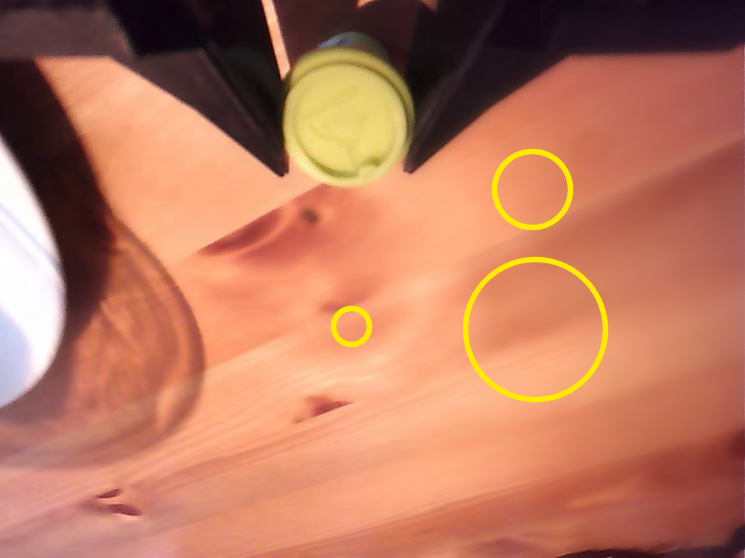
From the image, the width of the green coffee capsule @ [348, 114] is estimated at 2.9 cm.
